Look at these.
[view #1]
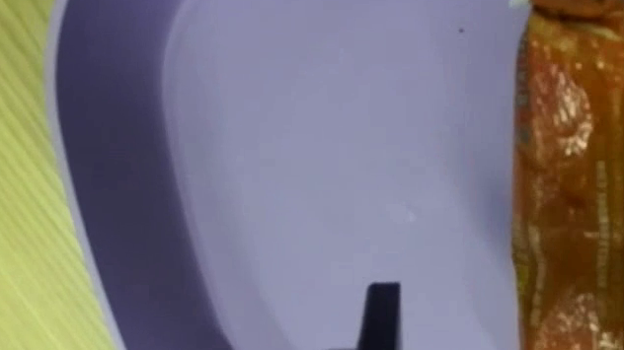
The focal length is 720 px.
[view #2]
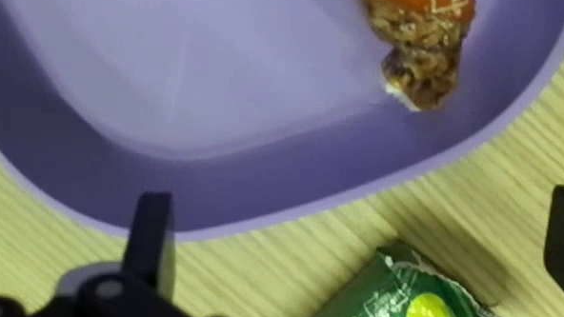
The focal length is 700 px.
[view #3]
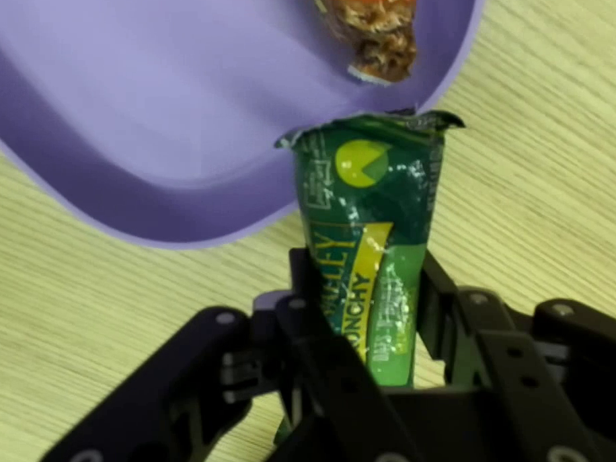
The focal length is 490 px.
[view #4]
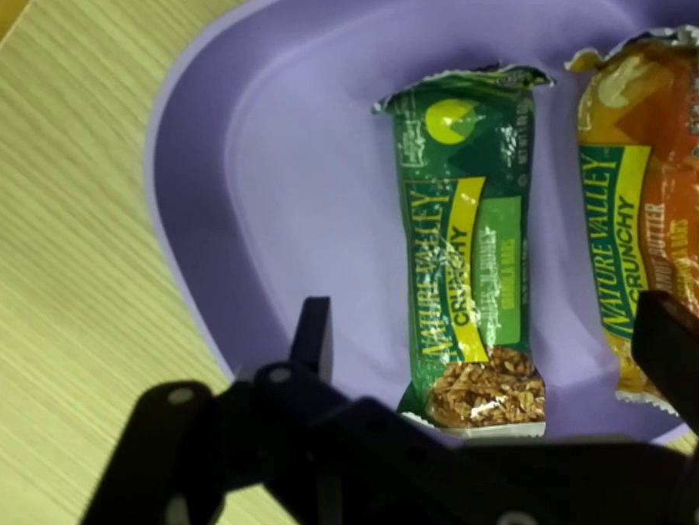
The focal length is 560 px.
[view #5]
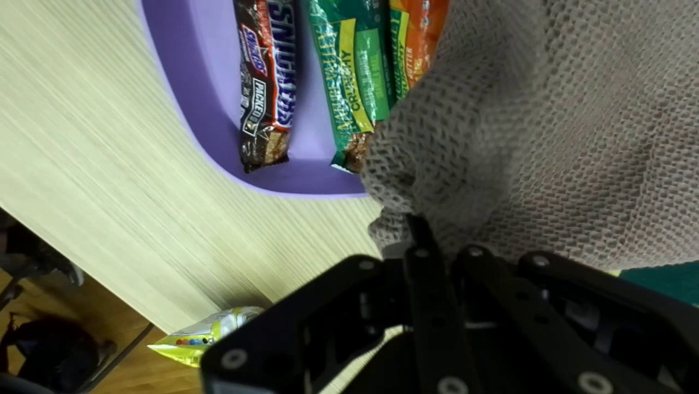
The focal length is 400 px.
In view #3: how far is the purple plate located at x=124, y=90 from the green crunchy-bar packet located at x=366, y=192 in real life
4.8 in

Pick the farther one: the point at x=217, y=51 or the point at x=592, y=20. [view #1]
the point at x=217, y=51

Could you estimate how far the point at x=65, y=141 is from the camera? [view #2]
8.9 in

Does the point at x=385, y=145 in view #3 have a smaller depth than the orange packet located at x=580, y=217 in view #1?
yes

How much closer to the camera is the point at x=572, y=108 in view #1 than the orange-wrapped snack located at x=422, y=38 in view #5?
1.9 in

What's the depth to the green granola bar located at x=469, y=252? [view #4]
6.9 in

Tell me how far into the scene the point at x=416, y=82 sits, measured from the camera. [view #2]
7.5 in

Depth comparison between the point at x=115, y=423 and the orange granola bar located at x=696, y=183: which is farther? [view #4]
the point at x=115, y=423

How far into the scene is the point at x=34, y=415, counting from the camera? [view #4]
10.9 in

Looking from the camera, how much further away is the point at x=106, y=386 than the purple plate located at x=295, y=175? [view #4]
2.4 in

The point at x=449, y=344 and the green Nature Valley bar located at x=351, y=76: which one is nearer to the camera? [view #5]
the point at x=449, y=344

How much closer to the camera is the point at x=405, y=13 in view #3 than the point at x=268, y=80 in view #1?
2.1 in

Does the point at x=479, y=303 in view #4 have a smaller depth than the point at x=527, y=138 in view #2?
yes

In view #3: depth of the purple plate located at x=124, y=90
7.7 in

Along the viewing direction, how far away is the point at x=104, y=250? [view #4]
9.1 in

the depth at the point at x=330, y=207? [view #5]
12.8 in

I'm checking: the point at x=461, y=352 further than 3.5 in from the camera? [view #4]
yes

